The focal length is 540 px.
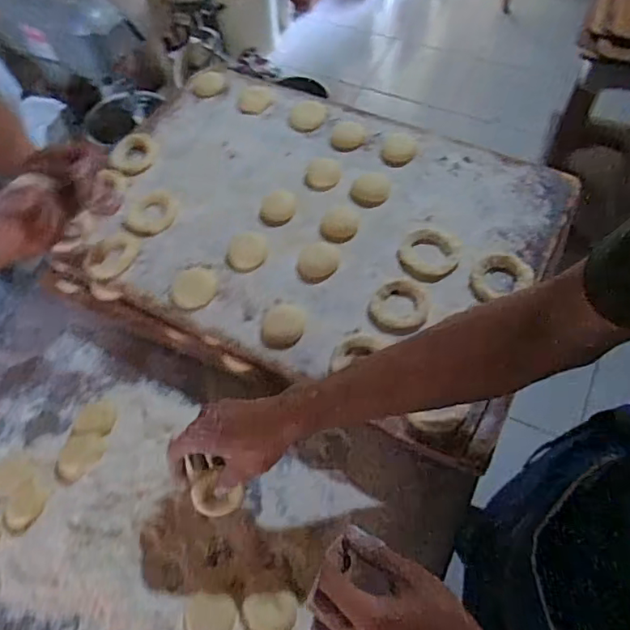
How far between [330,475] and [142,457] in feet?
0.666

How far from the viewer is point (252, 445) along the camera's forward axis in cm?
47.6

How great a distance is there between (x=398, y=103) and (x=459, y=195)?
1956 mm

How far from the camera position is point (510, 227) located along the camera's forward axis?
67.1 centimetres

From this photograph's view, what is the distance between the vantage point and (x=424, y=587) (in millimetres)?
405

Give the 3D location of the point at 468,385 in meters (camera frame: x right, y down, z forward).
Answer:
(0.133, 0.062, 0.471)

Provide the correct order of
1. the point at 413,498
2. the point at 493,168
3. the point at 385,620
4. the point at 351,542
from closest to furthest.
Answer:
the point at 385,620 → the point at 351,542 → the point at 413,498 → the point at 493,168

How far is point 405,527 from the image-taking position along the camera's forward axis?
1.777ft

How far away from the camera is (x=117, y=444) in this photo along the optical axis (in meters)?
0.585

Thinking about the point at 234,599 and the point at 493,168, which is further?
the point at 493,168

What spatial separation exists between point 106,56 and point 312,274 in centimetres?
128.9

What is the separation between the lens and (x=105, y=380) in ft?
2.135

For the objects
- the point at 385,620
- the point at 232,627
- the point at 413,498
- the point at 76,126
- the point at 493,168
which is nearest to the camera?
the point at 385,620

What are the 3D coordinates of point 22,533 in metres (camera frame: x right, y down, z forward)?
(-0.294, 0.219, 0.544)

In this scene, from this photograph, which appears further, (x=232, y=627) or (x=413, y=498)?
(x=413, y=498)

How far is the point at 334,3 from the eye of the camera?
2532 mm

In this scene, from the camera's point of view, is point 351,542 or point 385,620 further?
point 351,542

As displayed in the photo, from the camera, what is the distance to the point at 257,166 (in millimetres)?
739

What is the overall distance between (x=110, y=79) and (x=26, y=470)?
54.78 inches

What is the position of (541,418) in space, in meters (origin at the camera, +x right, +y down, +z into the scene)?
(0.230, 0.105, 0.551)

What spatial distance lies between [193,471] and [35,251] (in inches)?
10.95

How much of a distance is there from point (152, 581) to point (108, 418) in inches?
7.02

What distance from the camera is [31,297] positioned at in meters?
0.700
